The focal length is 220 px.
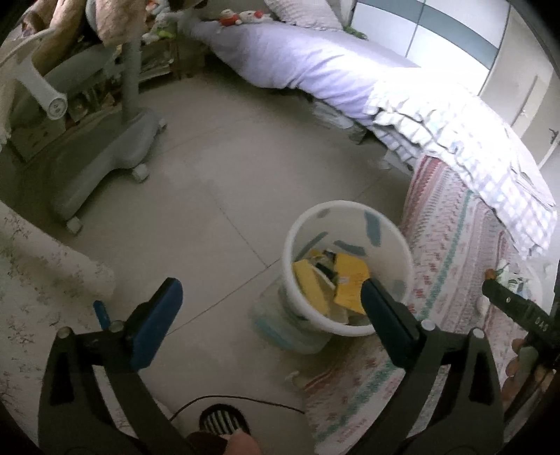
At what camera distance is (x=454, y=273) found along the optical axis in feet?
0.83

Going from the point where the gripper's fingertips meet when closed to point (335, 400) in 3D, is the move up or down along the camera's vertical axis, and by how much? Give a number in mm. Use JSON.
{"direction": "down", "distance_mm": 195}

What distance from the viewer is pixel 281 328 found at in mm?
365

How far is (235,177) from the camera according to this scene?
2.324ft

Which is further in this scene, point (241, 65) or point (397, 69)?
point (241, 65)

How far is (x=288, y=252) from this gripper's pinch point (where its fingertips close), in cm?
12.3

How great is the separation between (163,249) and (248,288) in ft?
0.85

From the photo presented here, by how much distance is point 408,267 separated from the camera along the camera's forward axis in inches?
9.89

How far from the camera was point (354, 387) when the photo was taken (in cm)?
18.6

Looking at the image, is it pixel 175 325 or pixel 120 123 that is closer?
pixel 175 325

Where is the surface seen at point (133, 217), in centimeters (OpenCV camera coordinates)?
(-43.5, -0.9, 57.7)

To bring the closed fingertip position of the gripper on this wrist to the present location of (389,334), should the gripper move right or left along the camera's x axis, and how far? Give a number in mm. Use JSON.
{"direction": "right", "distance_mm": 51}

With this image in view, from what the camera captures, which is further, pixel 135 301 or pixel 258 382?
pixel 135 301

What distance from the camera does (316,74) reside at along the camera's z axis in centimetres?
61.9

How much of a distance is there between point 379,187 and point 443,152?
1.275 ft

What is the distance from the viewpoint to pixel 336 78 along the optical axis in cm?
58.0

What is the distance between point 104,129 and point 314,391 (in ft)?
3.48

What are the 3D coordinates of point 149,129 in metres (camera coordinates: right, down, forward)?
(-0.470, -0.351, 0.682)

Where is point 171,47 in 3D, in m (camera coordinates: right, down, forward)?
(-0.651, -1.121, 0.943)

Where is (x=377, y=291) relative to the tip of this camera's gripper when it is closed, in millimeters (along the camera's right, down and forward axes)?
(51, -1, -39)

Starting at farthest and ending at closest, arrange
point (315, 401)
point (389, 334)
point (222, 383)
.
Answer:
1. point (222, 383)
2. point (315, 401)
3. point (389, 334)

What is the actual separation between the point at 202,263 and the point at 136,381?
0.52 m

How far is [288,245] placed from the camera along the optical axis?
0.26 m

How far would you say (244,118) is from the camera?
90.4 cm

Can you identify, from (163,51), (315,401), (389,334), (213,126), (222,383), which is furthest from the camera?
(163,51)

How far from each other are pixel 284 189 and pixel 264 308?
423 mm

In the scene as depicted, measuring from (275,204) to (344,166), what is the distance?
355 millimetres
